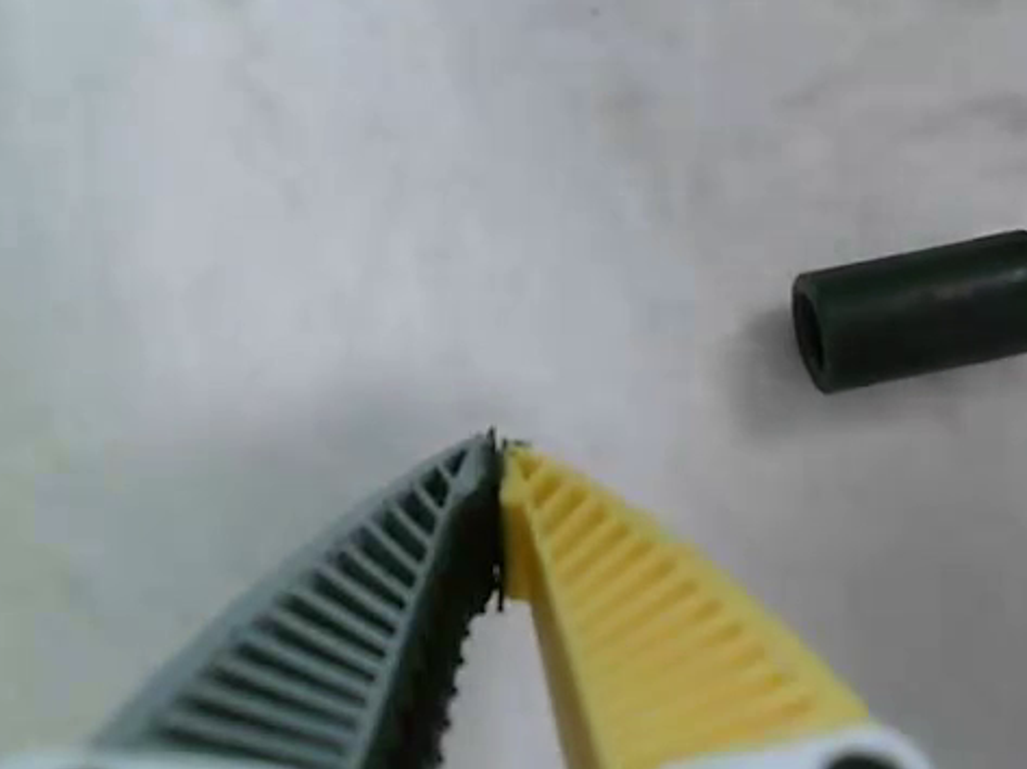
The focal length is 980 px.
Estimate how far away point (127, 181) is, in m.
0.16
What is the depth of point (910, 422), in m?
0.15
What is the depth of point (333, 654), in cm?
8.9
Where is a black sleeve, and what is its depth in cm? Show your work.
Location: (930, 309)
Endpoints: (918, 250), (943, 371)
Size in the image = sqrt((943 - 918)**2 + (371 - 250)**2) = 124 px
Physical size ~ 1.8 cm
Distance from the camera = focal length * physical size / size in the image = 980 * 1.8 / 124 = 14.2 cm
